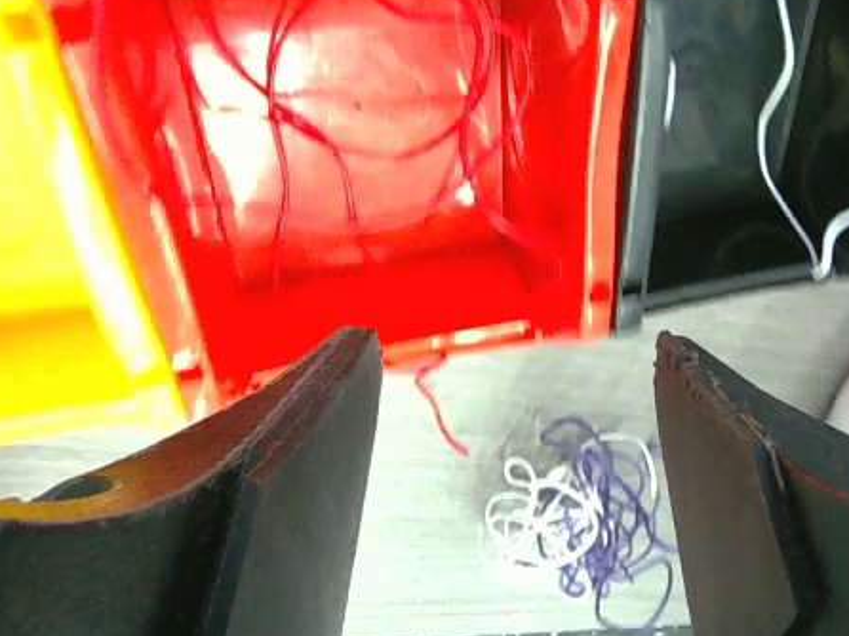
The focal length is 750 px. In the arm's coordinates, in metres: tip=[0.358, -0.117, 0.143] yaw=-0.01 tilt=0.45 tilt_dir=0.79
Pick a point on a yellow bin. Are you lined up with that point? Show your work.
Yellow bin: pixel (39, 328)
Spot straight below the gripper: (399, 116)
Error right in the image ≈ -0.125 m
Error up in the image ≈ -0.058 m
Image right, in the arm's axes = (cos(yaw), sin(yaw)) = (cos(-0.01), sin(-0.01)) = (1.000, -0.010)
Image up, in the arm's axes = (-sin(yaw), cos(yaw)) = (0.010, 1.000)
Move = error right × image right + error up × image up = -0.125 × (1.000, -0.010) + (-0.058) × (0.010, 1.000) = (-0.126, -0.057) m
New position = tip + move = (0.358, -0.117) + (-0.126, -0.057) = (0.232, -0.174) m
Length of the move = √((-0.126)² + (-0.057)²) = 0.138 m
Lined up (within 0.02 m)? 0.138 ≥ 0.02, so no
